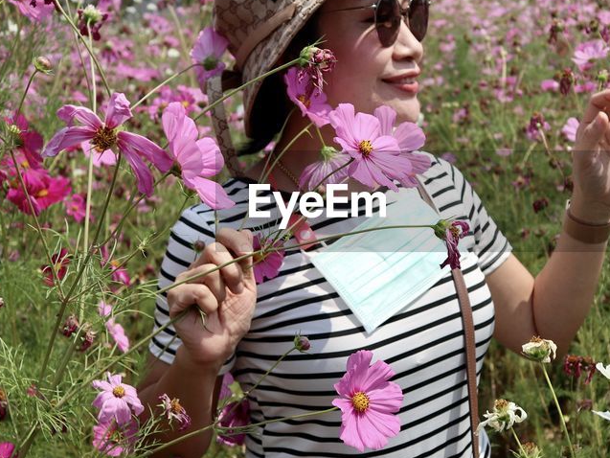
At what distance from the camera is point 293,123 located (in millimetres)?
1489

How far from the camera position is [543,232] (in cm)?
303

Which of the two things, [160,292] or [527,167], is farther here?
[527,167]

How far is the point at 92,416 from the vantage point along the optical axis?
1.61m

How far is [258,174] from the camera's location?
4.77ft

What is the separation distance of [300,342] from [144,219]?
7.96 ft

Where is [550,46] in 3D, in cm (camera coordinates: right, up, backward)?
(110, 82, -439)

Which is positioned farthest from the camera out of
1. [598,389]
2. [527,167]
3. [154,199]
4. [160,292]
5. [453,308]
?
[527,167]

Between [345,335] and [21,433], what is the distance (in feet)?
2.27

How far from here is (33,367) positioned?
1.86 metres

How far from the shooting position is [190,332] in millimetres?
1121

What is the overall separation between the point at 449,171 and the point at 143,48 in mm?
4737

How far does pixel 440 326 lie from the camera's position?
139cm

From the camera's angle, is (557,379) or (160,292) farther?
(557,379)

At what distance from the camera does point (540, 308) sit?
154 cm

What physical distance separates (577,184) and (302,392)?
1.63 ft

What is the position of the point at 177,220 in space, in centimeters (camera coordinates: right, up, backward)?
(-17, 1, -135)

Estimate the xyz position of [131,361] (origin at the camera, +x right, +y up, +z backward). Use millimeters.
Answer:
(-267, -205, -1593)

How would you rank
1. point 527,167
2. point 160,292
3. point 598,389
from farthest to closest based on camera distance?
point 527,167 > point 598,389 > point 160,292

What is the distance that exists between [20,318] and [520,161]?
1.99 metres

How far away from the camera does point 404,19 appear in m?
1.44

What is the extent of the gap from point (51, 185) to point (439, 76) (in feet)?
14.5
